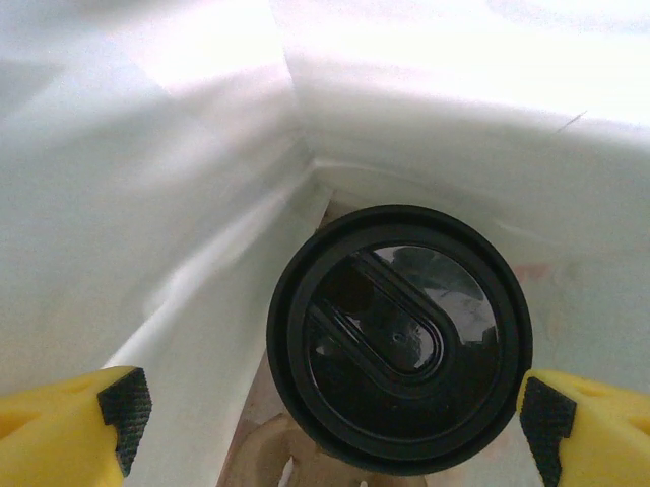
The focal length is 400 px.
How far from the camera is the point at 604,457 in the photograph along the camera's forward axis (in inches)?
2.54

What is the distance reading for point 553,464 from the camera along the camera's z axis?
0.260 feet

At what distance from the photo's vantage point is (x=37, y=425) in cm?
6.5

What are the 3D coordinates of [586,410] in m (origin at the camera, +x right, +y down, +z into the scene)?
(0.046, 0.030, 0.069)

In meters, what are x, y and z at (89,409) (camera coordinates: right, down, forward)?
(-0.044, 0.031, 0.073)

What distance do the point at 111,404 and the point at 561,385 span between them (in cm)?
9.1

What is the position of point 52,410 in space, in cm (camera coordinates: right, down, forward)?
(-4.8, 3.0, 6.9)

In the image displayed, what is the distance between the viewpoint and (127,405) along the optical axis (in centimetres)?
8.5

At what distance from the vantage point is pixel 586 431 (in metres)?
0.069

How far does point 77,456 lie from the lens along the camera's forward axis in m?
0.070

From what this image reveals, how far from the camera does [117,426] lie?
0.082 m

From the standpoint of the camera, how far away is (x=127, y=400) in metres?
0.085

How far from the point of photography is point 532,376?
8.6 centimetres
